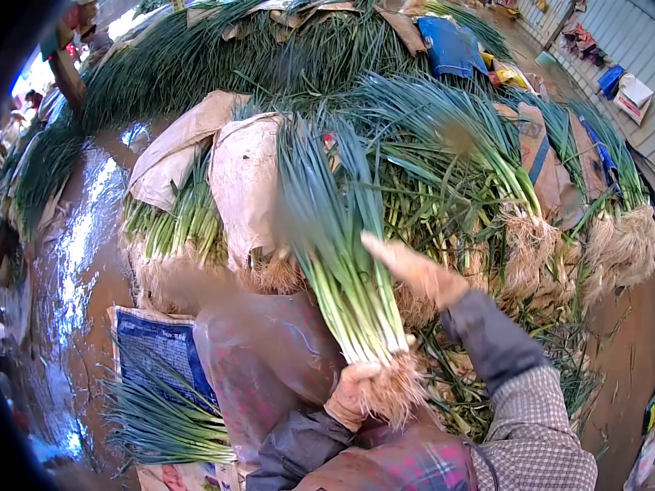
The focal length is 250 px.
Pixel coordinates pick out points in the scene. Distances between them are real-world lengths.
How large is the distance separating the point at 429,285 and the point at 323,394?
0.791 feet

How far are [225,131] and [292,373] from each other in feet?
2.454

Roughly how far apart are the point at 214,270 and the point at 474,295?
609 millimetres

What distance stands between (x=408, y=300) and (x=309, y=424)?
33.1cm

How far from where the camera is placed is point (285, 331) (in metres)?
0.367

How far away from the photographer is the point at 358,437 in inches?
13.28

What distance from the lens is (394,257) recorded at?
37.4 cm

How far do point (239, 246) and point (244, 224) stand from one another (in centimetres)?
5.1

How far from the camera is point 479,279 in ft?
1.615

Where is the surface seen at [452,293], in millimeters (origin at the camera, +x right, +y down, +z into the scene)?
(182, 71, 335)

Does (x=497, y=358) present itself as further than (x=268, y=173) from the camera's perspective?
No

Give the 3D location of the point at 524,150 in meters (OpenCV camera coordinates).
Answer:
(0.572, -0.296, 0.541)

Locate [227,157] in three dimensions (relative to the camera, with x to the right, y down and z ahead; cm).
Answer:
(-29.8, -25.7, 67.0)

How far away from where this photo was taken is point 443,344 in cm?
70.6

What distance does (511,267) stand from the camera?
0.461 meters

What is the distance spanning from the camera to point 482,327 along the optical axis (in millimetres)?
291

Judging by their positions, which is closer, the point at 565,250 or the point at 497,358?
the point at 497,358

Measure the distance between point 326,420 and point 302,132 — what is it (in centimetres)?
75.1

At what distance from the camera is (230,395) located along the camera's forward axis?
0.313m

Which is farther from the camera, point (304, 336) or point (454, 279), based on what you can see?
point (304, 336)

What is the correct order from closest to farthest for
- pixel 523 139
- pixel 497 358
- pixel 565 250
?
pixel 497 358
pixel 565 250
pixel 523 139

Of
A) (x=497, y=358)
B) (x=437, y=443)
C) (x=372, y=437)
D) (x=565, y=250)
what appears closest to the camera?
(x=437, y=443)

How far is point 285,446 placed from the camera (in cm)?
29.0
